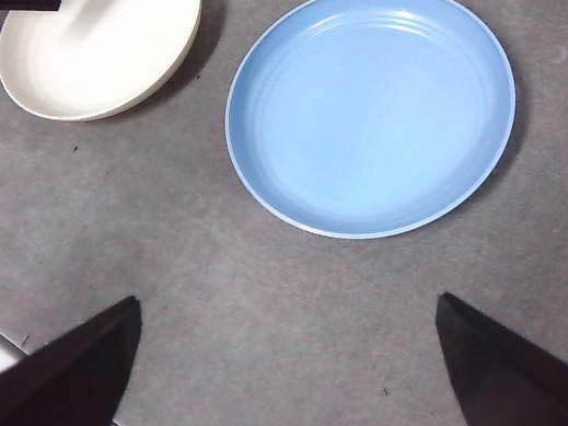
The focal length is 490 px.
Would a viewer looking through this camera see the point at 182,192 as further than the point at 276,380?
Yes

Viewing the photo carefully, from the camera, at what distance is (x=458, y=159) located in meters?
0.332

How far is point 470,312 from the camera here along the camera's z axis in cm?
11.0

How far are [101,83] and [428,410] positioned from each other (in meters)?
0.357

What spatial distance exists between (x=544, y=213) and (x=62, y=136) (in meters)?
0.382

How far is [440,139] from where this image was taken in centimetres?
34.2

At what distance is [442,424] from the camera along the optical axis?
29.3 cm

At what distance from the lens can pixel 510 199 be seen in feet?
1.056

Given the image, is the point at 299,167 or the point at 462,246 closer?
the point at 462,246

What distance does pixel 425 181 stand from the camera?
335mm

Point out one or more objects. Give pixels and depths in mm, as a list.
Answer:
- blue plate (370, 110): 361 mm
- white plate (105, 23): 449 mm

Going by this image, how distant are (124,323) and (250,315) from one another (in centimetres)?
23.3

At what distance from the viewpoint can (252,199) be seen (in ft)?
1.205

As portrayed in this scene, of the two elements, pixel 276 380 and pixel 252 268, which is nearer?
pixel 276 380

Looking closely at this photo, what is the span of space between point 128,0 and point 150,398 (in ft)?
1.122

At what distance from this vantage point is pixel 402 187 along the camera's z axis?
0.339 meters

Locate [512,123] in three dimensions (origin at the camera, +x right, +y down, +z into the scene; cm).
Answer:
(14.6, -5.7, 31.2)

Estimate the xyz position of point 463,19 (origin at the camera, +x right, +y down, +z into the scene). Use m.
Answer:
(0.128, -0.138, 0.346)
